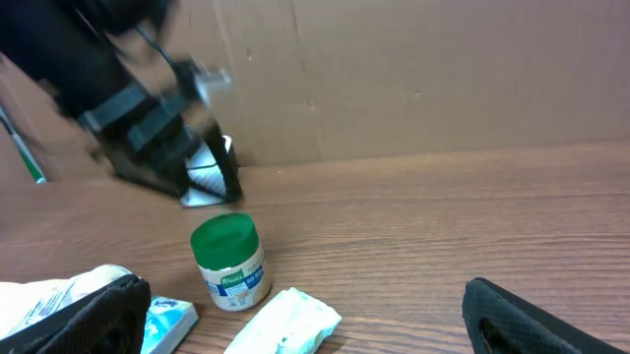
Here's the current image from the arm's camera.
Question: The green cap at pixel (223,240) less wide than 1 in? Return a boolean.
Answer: False

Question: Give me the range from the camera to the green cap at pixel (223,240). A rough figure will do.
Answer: About 0.31 m

